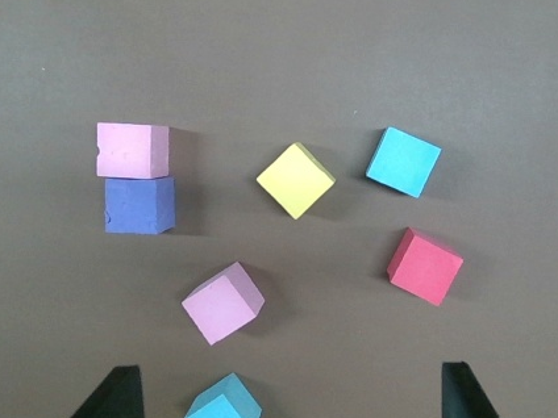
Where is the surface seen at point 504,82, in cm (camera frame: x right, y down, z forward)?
(25.9, -14.6, 55.7)

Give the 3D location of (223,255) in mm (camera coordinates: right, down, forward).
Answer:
(-67, 56, 637)

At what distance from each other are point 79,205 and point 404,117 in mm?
412

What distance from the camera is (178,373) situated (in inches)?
26.20

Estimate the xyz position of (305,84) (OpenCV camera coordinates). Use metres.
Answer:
(0.032, -0.147, 0.593)

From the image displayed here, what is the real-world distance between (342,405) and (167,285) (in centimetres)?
26.4

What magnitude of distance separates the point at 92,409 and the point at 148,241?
0.533m

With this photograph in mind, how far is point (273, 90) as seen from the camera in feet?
1.969

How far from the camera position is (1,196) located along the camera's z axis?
668 millimetres

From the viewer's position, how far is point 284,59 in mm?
593

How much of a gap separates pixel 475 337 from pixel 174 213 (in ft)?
1.293

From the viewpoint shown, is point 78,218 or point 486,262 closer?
point 486,262

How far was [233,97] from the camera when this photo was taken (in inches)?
23.96

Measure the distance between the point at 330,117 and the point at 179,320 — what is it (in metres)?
0.313

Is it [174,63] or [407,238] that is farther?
[174,63]

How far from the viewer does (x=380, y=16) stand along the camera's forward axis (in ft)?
1.866

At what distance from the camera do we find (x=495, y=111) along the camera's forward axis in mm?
563

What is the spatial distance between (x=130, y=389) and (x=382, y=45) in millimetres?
513

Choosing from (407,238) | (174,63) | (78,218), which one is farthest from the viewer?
(78,218)

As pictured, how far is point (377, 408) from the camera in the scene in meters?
0.632

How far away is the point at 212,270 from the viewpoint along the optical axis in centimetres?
64.2

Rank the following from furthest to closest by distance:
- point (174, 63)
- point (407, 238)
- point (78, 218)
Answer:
point (78, 218) > point (174, 63) > point (407, 238)

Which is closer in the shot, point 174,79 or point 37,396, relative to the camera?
point 174,79
